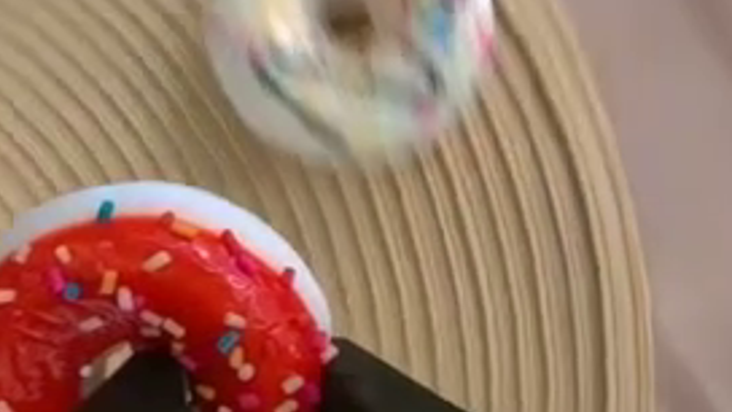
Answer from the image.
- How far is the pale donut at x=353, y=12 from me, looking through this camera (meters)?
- Depth: 0.153 m.
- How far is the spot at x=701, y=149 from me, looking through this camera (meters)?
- Depth: 0.175 m.
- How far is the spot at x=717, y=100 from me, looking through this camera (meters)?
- Depth: 0.174 m.
